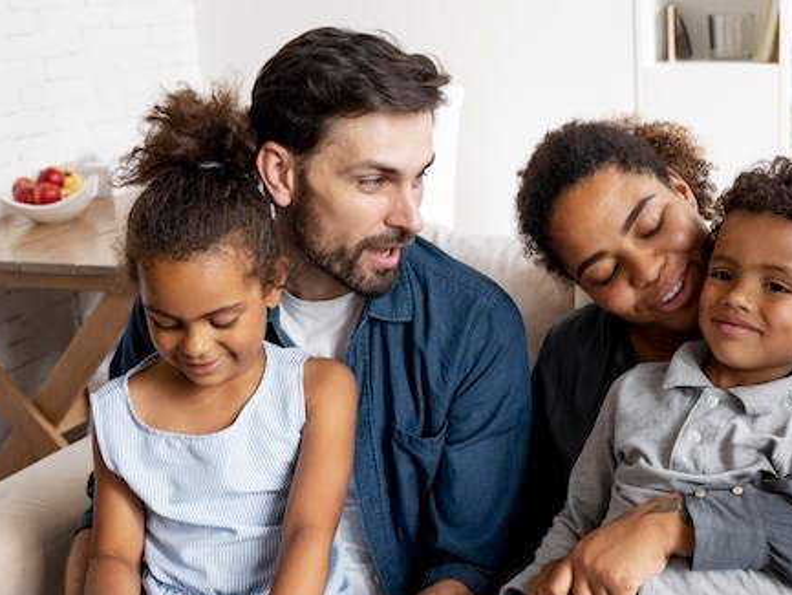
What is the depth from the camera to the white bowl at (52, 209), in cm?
336.5
